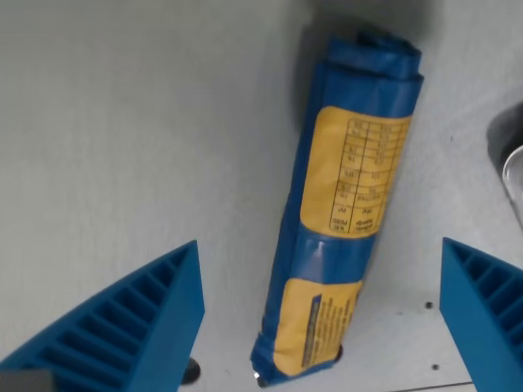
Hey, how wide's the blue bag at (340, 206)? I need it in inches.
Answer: 1.5in, roughly.
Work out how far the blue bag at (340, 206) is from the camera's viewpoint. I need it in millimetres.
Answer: About 228mm.
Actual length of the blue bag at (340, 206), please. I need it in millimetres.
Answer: around 145mm
